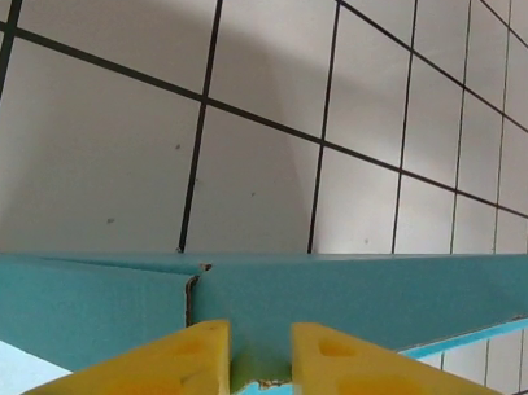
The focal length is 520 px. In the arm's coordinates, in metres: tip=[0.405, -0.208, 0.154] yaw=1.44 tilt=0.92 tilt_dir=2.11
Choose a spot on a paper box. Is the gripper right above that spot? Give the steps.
Paper box: pixel (357, 299)
Spot straight below the gripper: (148, 312)
Gap right in the picture ≈ 0.042 m
Gap up in the picture ≈ 0.001 m
Picture right, in the arm's axes = (cos(yaw), sin(yaw)) = (cos(1.44), sin(1.44)) = (0.130, 0.991)
Picture up, in the arm's axes = (-sin(yaw), cos(yaw)) = (-0.991, 0.130)
Move = gap right × picture right + gap up × picture up = 0.042 × (0.130, 0.991) + 0.001 × (-0.991, 0.130) = (0.004, 0.042) m
New position = tip + move = (0.405, -0.208) + (0.004, 0.042) = (0.409, -0.166) m
Length of the move = √(0.004² + 0.042²) = 0.042 m
Lined up (within 0.02 m)? 0.042 ≥ 0.02, so no
